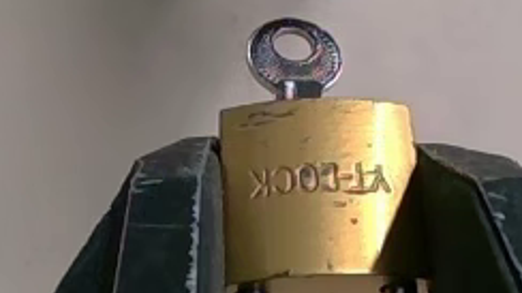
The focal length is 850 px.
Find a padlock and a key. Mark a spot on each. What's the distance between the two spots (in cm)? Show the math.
Padlock: at (315, 202), depth ≈ 9.5 cm
Key: at (296, 63), depth ≈ 11.6 cm
Gap in the image plane ≈ 1.7 cm
Depth gap = 11.6 - 9.5 = 2.1 cm
Straight-line distance = sqrt(gap in the image plane^2 + depth gap^2) = sqrt(1.7^2 + 2.1^2) = 2.7 cm
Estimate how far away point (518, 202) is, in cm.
8.2
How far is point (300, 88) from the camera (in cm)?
11.3
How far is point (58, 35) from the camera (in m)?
0.20
